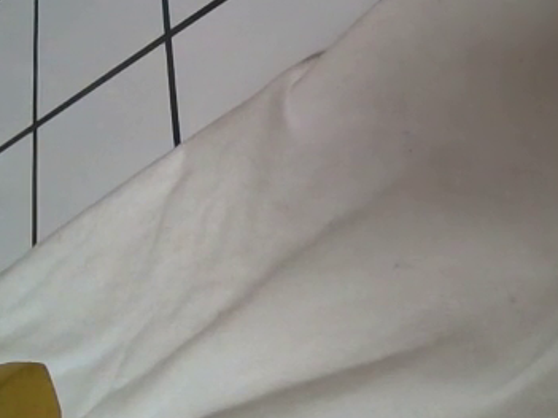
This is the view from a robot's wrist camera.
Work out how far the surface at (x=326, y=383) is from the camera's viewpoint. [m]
approx. 0.185 metres

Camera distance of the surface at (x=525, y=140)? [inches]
approx. 6.1 inches

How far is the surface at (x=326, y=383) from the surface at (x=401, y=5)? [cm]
approx. 11.5 centimetres

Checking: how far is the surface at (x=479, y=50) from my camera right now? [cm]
approx. 16.8 centimetres

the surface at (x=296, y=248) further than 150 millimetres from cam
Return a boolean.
true

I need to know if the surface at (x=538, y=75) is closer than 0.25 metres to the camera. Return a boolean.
true

